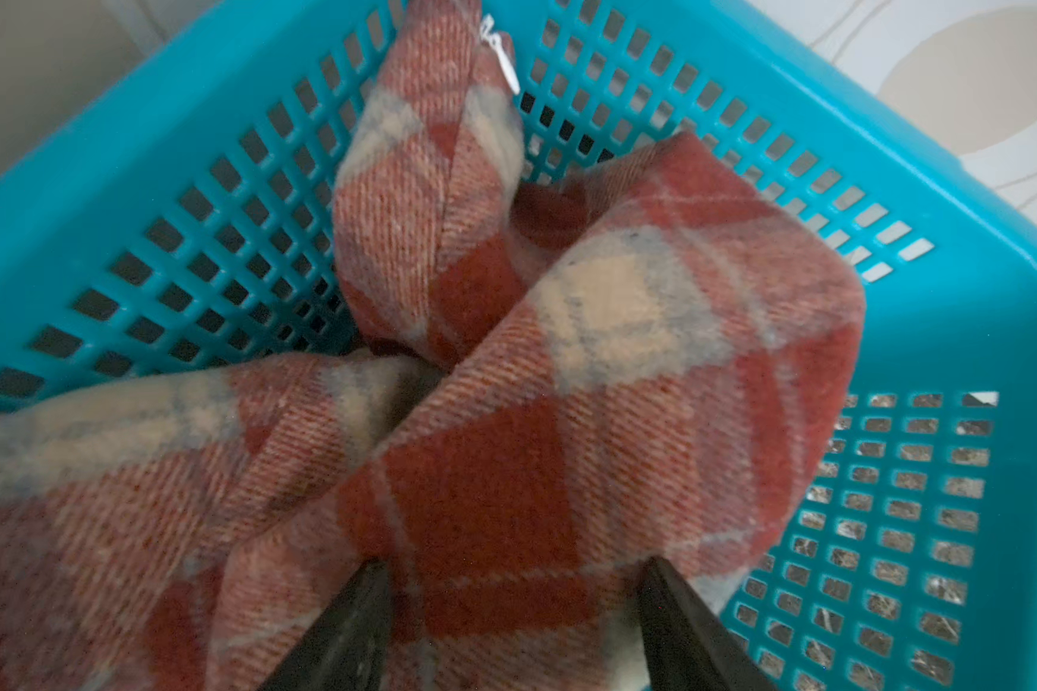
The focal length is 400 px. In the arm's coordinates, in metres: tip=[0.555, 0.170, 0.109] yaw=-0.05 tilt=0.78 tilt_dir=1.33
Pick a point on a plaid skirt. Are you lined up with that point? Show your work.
Plaid skirt: at (565, 431)
Going straight down, the gripper lands at: (512, 586)
Error right in the image ≈ 0.008 m
Error up in the image ≈ 0.032 m
Image right, in the arm's axes = (cos(yaw), sin(yaw)) = (cos(-0.05), sin(-0.05)) = (0.999, -0.050)
Image up, in the arm's axes = (-sin(yaw), cos(yaw)) = (0.050, 0.999)
Move = error right × image right + error up × image up = 0.008 × (0.999, -0.050) + 0.032 × (0.050, 0.999) = (0.010, 0.032) m
Target = tip + move = (0.555, 0.170) + (0.010, 0.032) = (0.565, 0.202) m
Length of the move = √(0.010² + 0.032²) = 0.034 m
Lined up (within 0.02 m)? 0.034 ≥ 0.02, so no
